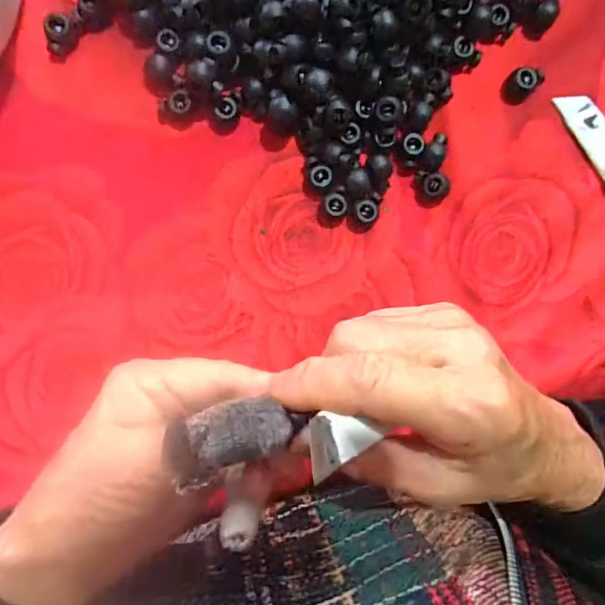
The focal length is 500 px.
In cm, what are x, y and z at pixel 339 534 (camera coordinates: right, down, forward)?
(1.9, 11.6, 25.3)

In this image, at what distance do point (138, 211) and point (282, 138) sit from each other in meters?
0.087

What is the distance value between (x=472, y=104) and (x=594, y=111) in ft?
0.225

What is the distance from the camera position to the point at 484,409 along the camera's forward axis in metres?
0.157

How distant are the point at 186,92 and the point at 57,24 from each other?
0.071 metres

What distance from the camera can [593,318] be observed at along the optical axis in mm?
277

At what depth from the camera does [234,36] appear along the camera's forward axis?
251mm

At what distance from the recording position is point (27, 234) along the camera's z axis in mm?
271

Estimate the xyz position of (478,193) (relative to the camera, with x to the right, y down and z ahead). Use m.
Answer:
(0.098, -0.061, 0.275)

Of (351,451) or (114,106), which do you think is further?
(114,106)

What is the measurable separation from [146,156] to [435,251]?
16.5 cm

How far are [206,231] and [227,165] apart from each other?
0.038m

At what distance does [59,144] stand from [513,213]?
0.247 metres

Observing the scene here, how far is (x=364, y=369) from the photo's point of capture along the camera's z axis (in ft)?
0.545

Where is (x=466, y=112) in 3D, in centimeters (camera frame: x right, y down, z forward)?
(9.1, -10.6, 27.3)

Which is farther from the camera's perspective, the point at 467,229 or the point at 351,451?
the point at 467,229

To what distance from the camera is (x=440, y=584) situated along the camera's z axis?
8.09 inches

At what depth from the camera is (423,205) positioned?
279 mm

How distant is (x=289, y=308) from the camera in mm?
277

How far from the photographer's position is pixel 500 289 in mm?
275

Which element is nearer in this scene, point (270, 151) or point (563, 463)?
point (563, 463)
